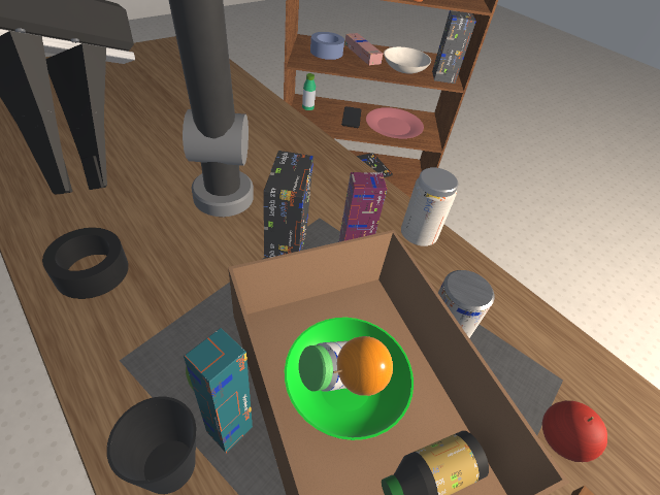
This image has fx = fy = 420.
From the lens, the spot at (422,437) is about 55.2 centimetres away.
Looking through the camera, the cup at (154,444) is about 50.5 centimetres away.
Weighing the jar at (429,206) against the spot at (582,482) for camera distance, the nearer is the spot at (582,482).
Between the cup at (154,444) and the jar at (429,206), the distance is 54.6 centimetres.
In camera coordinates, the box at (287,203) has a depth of 61.1 centimetres.
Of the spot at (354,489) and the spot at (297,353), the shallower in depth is the spot at (354,489).
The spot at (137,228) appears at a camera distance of 75.9 centimetres.
